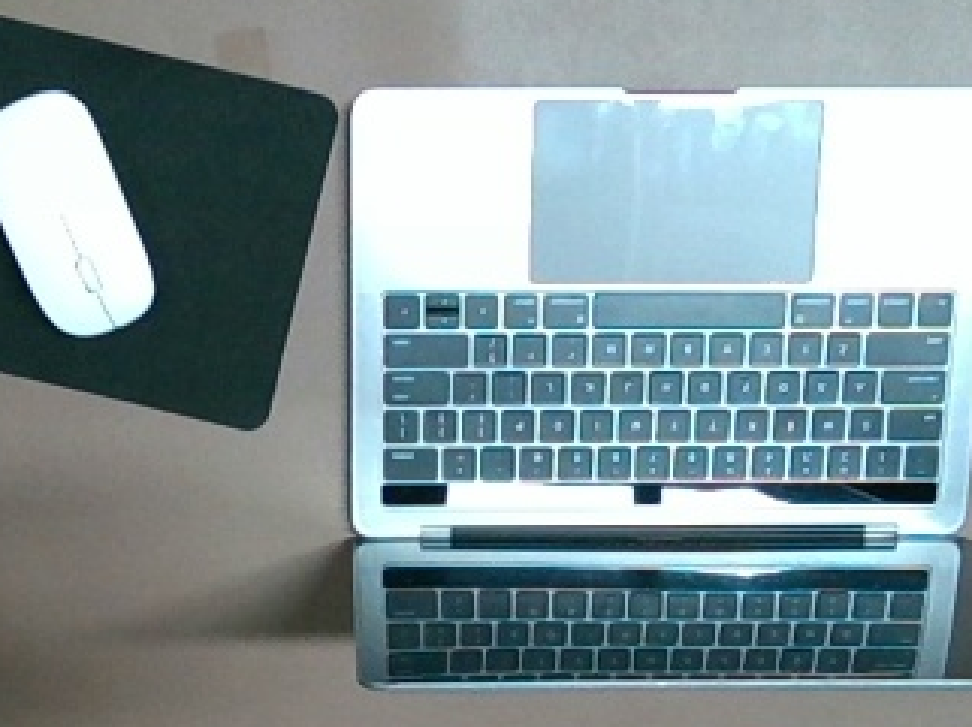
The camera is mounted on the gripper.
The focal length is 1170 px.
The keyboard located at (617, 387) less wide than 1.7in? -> no
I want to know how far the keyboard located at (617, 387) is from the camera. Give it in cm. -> Its depth is about 55.9cm.
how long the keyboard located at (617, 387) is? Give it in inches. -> Approximately 10.6in.
